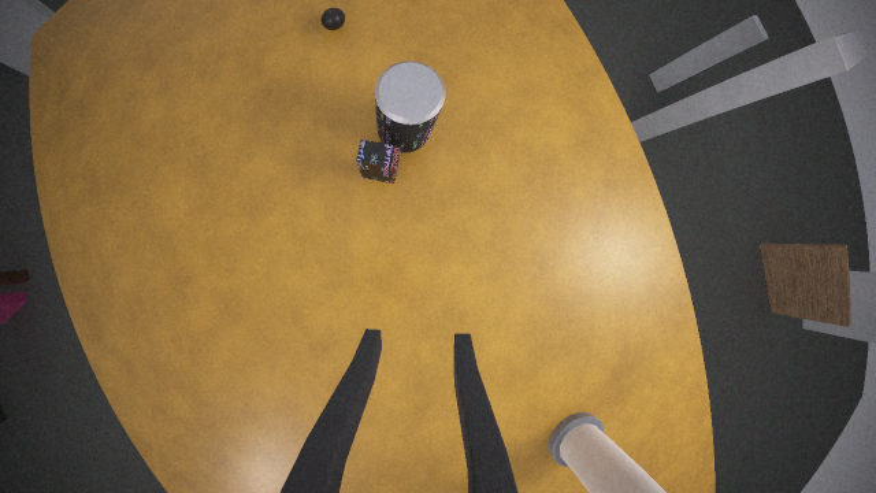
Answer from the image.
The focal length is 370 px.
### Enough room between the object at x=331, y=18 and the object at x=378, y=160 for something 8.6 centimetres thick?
Yes

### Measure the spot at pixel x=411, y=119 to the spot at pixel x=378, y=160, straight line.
5.0 centimetres

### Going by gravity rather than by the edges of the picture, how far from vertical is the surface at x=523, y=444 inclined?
90°

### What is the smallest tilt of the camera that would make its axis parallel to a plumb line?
8°

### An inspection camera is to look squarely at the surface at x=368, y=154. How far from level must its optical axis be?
89°

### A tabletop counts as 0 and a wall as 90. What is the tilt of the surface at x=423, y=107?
2°

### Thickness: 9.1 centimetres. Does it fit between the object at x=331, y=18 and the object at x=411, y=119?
Yes

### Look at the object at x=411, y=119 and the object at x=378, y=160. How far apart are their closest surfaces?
1.6 centimetres

